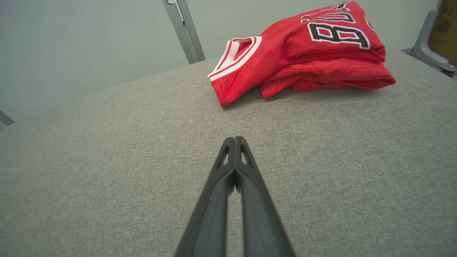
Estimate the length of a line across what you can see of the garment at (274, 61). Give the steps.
Real span ≈ 21.2 cm
Opposite edges: (208, 75), (381, 41)
Span in pixels = √((381 - 208)² + (75 - 41)²) = 176 px
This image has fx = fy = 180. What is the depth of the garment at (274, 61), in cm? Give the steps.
Depth = focal length × real span / span in pixels = 180 × 21.2 / 176 = 21.7 cm
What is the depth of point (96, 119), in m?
0.320
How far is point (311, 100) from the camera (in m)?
0.226
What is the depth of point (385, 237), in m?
0.120
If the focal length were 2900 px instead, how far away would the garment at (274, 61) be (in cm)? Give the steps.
Depth = focal length × real span / span in pixels = 2900 × 21.2 / 176 = 349.3 cm
